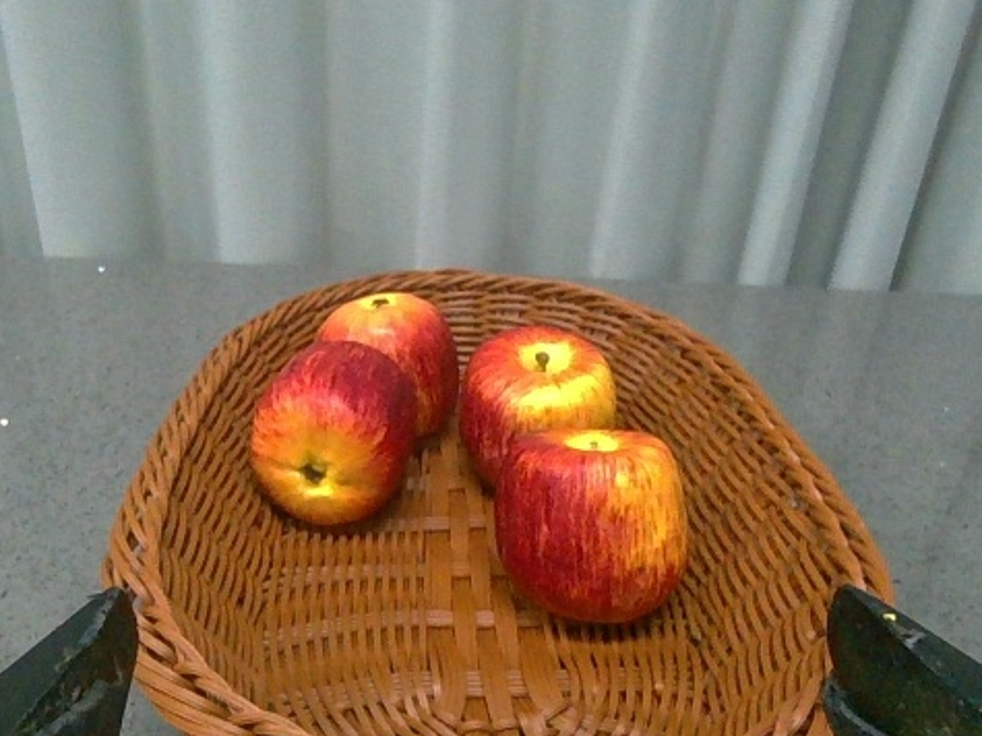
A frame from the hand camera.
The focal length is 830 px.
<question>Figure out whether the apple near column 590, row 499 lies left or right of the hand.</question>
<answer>right</answer>
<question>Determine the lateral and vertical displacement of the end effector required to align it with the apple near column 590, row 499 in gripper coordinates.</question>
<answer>right 54 millimetres and down 82 millimetres</answer>
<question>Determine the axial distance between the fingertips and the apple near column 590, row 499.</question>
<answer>139 millimetres</answer>
